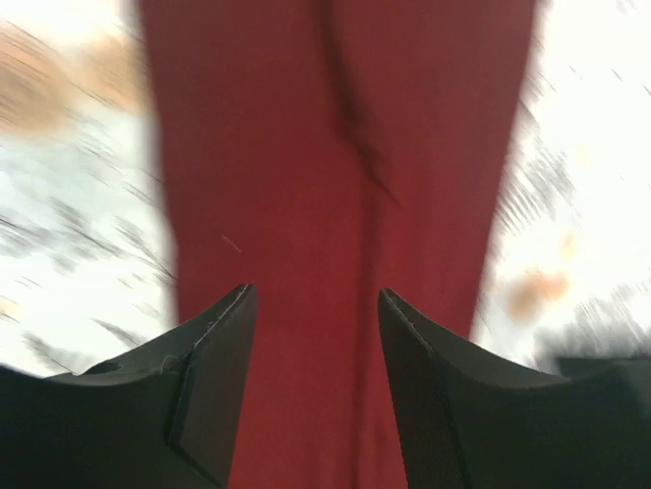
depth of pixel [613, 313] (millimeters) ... 396
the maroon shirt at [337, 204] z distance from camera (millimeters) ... 208
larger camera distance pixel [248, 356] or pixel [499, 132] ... pixel [499, 132]
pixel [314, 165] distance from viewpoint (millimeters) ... 195
